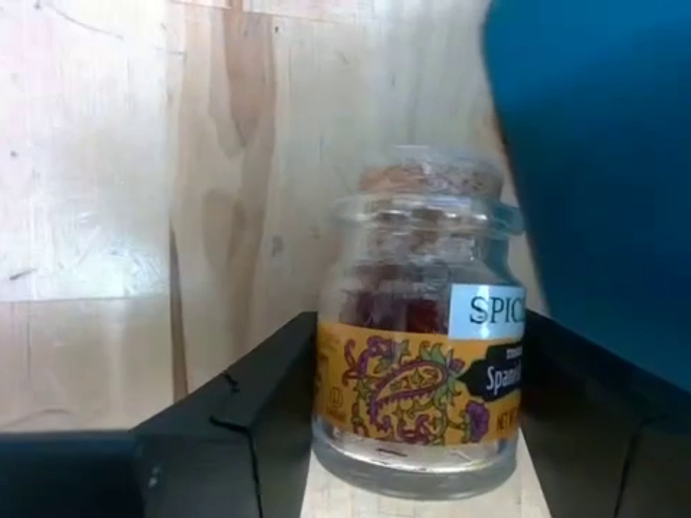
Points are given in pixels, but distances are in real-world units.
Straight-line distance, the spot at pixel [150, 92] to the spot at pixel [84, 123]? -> ~14 millimeters
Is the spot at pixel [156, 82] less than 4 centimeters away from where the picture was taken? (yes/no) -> no
